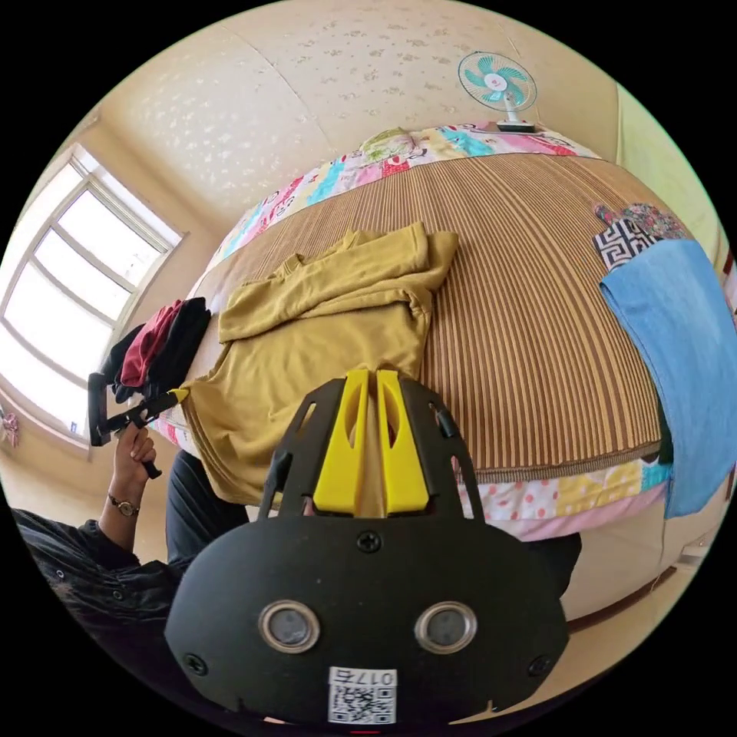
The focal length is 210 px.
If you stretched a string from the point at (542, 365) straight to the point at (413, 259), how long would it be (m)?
Just about 0.210m.
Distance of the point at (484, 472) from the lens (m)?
It's roughly 0.179m from the lens.
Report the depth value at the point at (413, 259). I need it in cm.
Estimated at 26.6cm.
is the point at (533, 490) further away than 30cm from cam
no
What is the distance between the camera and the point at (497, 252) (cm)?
The point at (497, 252) sits about 26.4cm away.
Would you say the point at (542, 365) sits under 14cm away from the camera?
no
